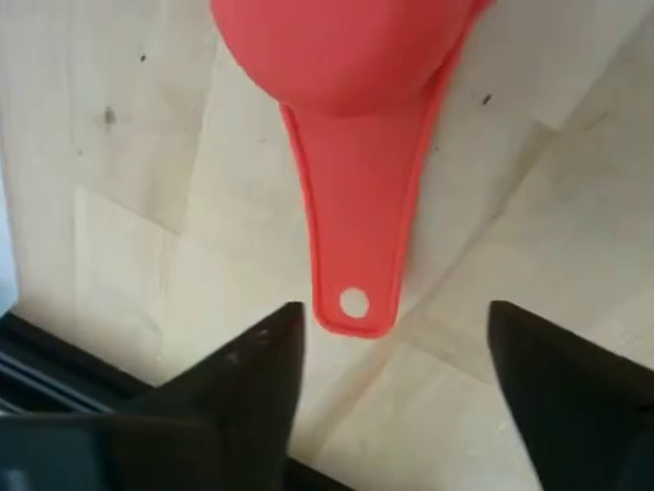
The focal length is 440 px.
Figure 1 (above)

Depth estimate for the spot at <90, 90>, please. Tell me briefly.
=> 15.9cm.
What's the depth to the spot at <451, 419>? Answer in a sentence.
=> The spot at <451, 419> sits about 19.0cm away.
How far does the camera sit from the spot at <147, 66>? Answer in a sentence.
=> The spot at <147, 66> sits about 14.6cm away.
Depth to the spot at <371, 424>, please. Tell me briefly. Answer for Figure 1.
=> 21.2cm or so.
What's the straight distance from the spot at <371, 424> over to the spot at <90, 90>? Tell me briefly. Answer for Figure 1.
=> About 18.2cm apart.
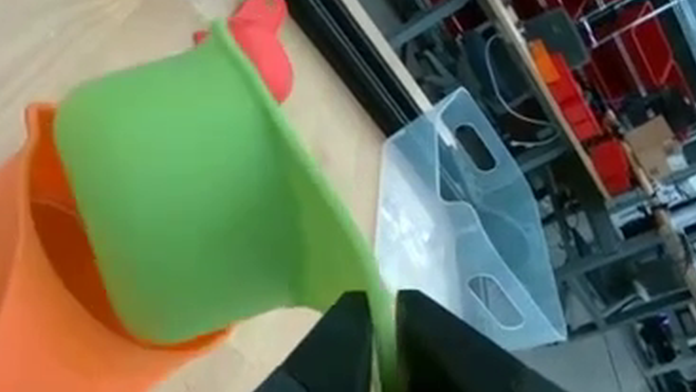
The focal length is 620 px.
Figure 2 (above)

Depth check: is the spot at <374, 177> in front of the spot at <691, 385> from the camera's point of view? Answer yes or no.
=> Yes.
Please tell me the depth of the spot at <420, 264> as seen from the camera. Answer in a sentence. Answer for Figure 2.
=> Its depth is about 42.8cm.
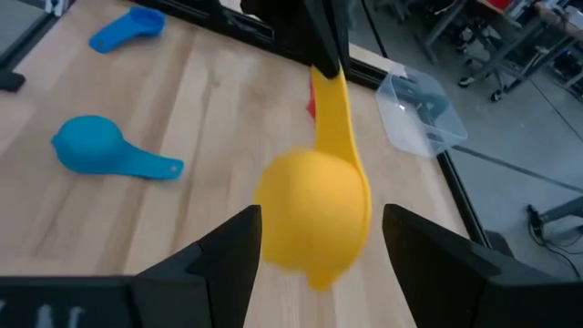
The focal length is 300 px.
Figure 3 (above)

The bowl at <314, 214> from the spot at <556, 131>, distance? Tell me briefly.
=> roughly 459.4cm
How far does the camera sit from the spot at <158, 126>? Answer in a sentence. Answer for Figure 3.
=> The spot at <158, 126> sits about 38.9cm away.
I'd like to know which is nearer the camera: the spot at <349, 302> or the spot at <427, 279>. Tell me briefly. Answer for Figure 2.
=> The spot at <349, 302>, I think.
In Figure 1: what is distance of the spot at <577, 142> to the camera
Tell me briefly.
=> 11.3cm.
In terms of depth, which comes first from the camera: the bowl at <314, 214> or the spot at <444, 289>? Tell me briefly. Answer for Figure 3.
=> the spot at <444, 289>
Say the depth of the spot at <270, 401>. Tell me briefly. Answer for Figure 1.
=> Estimated at 7.8cm.
